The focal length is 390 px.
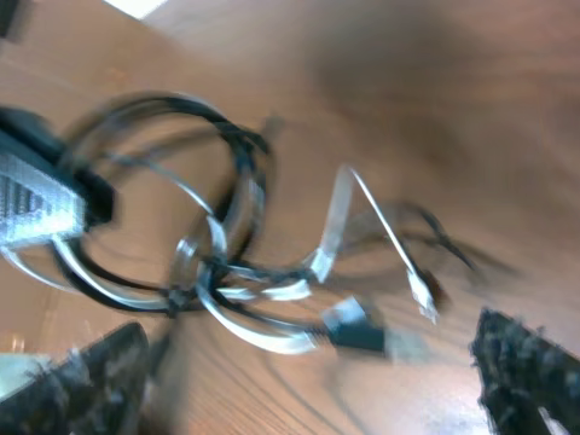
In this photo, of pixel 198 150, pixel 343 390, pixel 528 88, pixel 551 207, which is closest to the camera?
pixel 551 207

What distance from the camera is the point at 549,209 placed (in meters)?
0.229

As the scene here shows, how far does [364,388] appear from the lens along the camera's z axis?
0.956ft

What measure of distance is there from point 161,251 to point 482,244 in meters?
0.446

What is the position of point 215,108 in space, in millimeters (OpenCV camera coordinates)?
(-103, -152, 548)

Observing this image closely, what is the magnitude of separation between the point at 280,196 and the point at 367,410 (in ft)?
0.704

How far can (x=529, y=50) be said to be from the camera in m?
0.257

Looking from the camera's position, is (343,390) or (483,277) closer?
(483,277)

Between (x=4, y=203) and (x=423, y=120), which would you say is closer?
(x=4, y=203)

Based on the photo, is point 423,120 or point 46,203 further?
point 423,120

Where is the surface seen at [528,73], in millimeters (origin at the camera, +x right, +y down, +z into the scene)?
(159, -96, 254)

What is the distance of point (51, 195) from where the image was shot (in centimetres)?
14.0

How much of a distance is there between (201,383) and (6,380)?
0.695m

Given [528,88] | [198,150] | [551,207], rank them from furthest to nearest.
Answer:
1. [198,150]
2. [528,88]
3. [551,207]

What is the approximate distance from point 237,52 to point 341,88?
228 millimetres

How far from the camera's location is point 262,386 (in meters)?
0.368

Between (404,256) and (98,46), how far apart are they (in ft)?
2.997

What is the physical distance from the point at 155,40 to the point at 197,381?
2.194 feet

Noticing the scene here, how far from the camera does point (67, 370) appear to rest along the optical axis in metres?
0.072

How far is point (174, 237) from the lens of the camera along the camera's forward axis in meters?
0.550

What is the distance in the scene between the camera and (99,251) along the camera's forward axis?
0.748 m

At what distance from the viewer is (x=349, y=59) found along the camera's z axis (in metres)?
0.378

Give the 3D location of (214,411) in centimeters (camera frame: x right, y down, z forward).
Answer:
(-7.8, 20.1, 40.9)
